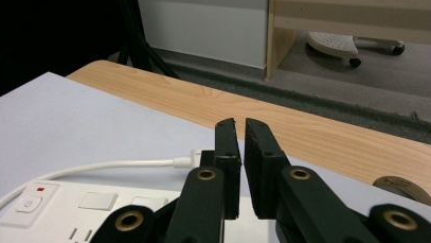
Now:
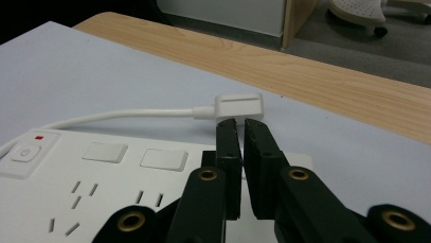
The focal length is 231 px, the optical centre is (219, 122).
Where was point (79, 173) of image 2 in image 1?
[76, 221]
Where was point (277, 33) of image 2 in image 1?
[261, 65]
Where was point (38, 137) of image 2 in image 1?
[40, 189]
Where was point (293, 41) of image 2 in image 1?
[276, 72]
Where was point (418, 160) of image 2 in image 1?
[357, 197]
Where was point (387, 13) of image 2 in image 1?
[359, 45]
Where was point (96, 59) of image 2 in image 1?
[90, 109]
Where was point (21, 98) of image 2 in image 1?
[21, 148]
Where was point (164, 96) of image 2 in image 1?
[150, 144]
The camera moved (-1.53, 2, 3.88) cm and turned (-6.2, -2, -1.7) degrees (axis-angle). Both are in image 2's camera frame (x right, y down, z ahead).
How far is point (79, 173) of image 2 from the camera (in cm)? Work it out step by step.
Same point in image 1: (76, 221)
Lens distortion: small
Without the rotation = (76, 221) rotated by (6.2, 2, 1.7) degrees = (90, 187)
Disparity in y = 187 - 173 = 14 px
Pixels from centre = 187 - 122 = 65 px
Depth = (focal length * move down - pixels from centre * move ahead) / disparity = (231 * 2 - 65 * 3.88) / 14 = (462 - 252.2) / 14 = 209.8 / 14 = 15.0 cm
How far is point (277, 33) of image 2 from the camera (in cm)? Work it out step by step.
Same point in image 1: (261, 65)
Lens distortion: small
Without the rotation = (261, 65) rotated by (6.2, 2, 1.7) degrees = (273, 39)
Disparity in y = 39 - 33 = 6 px, too small to triangulate
Depth ~ 132.9 cm
